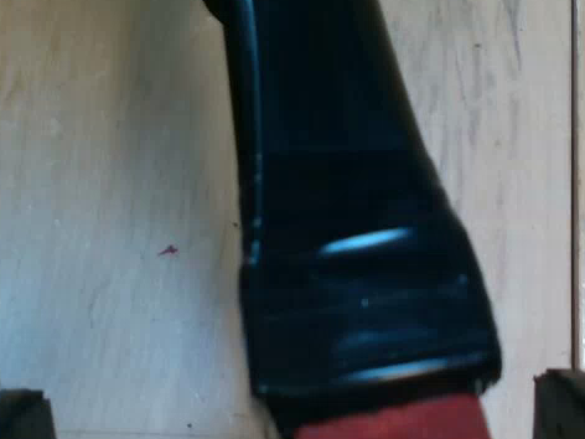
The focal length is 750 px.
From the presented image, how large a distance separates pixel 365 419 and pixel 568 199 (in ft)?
0.573

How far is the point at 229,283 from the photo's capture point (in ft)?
0.736

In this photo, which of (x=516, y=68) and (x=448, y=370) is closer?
(x=448, y=370)

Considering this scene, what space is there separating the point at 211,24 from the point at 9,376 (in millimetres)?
127

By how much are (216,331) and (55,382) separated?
1.90 inches

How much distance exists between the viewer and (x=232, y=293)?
22.4cm

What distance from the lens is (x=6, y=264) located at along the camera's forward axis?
0.735ft

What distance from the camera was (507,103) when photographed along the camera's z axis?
0.245 m

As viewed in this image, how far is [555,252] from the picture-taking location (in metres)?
0.231

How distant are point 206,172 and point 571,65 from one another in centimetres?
12.3

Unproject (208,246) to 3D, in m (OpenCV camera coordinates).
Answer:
(-0.025, 0.008, 0.228)

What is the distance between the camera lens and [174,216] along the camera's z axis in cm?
23.0

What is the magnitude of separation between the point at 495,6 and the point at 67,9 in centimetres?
13.9

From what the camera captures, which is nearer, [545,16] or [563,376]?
[563,376]

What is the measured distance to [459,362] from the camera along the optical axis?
84 mm

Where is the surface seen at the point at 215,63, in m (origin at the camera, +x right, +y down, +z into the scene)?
(-0.025, -0.050, 0.245)

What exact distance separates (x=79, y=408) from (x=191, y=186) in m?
0.074

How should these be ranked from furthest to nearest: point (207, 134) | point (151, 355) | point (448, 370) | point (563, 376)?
point (207, 134)
point (151, 355)
point (563, 376)
point (448, 370)

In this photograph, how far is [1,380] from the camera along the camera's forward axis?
0.214 meters

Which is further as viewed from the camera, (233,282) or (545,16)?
(545,16)

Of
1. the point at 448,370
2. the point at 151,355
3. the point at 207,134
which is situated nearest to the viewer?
the point at 448,370

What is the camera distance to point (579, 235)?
0.764ft

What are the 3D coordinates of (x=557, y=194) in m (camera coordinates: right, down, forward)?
(0.082, -0.008, 0.236)
